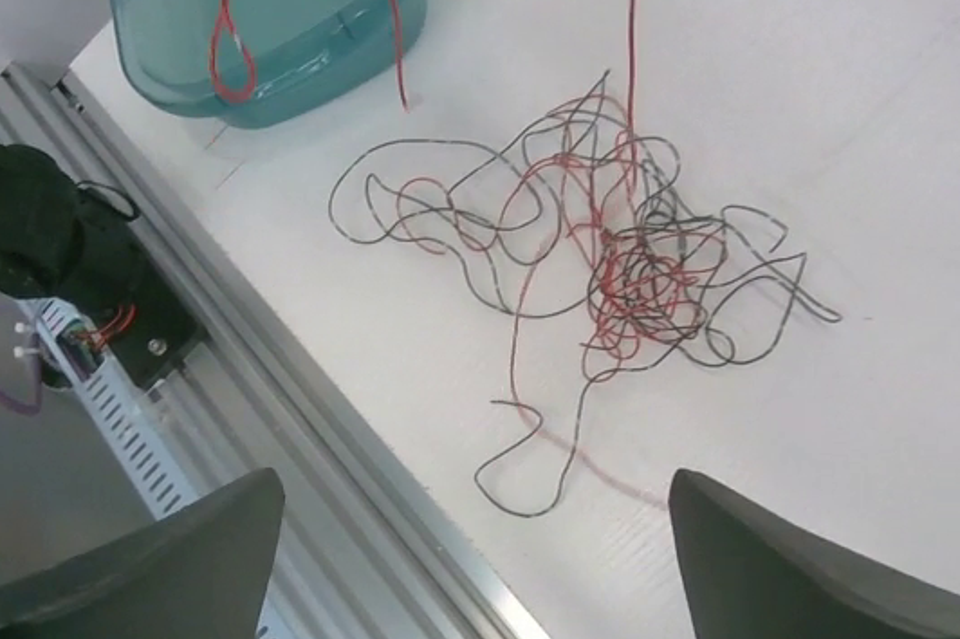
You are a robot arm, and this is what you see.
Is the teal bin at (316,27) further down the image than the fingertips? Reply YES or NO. NO.
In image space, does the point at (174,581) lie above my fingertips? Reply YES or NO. NO.
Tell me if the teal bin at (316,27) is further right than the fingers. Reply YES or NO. NO.
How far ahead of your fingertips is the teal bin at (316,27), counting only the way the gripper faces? 414mm.
